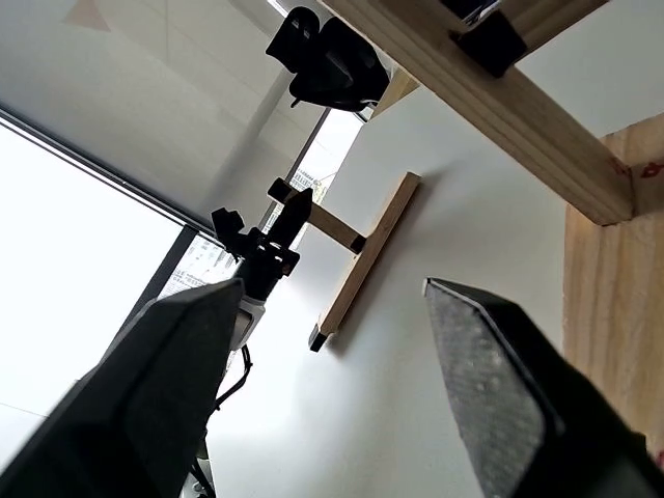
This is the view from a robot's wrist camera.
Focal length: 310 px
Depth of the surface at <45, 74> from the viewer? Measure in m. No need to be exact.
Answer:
Measured from the camera, the surface at <45, 74> is 1.16 meters away.
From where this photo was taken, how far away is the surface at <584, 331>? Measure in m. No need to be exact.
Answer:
From where the picture was taken, the surface at <584, 331> is about 0.15 meters away.
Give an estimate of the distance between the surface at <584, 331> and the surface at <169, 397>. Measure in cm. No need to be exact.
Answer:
The distance from the surface at <584, 331> to the surface at <169, 397> is 18 centimeters.
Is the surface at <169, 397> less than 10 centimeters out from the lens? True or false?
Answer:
True.
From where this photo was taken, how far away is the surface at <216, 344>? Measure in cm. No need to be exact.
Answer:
In camera coordinates, the surface at <216, 344> has a depth of 8 centimeters.
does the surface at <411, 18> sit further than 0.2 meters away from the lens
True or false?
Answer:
False.
